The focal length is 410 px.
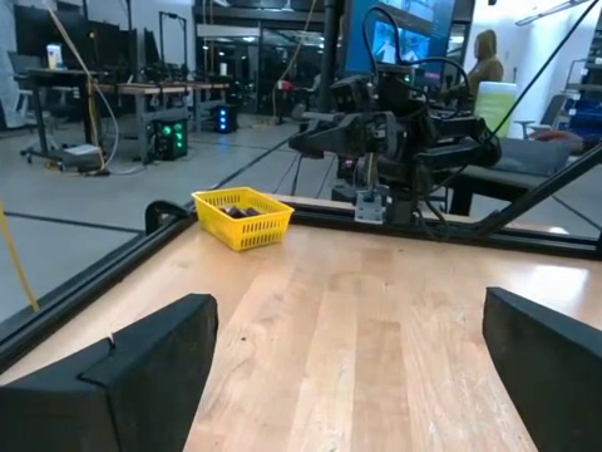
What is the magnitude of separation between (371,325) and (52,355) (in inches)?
12.58

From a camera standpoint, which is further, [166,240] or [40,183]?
[40,183]

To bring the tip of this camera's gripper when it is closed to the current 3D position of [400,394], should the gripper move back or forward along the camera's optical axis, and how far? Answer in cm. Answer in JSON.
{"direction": "forward", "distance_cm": 24.5}

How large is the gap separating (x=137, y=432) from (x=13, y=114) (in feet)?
20.46

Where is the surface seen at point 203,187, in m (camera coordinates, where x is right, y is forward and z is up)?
(-0.915, 3.868, 0.360)

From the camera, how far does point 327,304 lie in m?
0.49

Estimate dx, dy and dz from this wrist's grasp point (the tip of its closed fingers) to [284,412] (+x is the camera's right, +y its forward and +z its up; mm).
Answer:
(-27, 220, -132)

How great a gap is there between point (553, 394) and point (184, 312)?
76 millimetres

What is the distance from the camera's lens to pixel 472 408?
34.2 cm

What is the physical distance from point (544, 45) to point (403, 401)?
5797 millimetres

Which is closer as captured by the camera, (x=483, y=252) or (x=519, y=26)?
(x=483, y=252)

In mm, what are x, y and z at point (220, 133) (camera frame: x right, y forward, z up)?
(-1216, 6182, 1390)

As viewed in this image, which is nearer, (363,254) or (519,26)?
(363,254)

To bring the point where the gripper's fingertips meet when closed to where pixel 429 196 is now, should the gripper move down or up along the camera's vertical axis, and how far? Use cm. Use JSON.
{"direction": "up", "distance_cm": 7.1}

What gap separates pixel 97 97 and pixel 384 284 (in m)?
4.74

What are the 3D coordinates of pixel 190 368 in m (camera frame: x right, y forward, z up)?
(-0.024, 0.087, -0.030)

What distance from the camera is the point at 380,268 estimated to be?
23.50 inches

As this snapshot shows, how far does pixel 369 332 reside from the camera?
17.50 inches

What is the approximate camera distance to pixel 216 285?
1.703 ft

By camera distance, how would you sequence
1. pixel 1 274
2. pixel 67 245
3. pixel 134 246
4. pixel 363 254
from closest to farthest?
pixel 134 246, pixel 363 254, pixel 1 274, pixel 67 245

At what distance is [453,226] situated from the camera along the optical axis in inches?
28.93

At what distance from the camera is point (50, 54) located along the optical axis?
13.195 feet

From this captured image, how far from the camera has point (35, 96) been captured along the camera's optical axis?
158.22 inches

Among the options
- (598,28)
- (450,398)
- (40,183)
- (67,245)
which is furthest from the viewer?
(598,28)

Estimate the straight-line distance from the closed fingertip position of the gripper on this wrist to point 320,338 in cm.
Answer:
33.3

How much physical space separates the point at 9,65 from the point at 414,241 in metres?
5.80

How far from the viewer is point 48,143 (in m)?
4.51
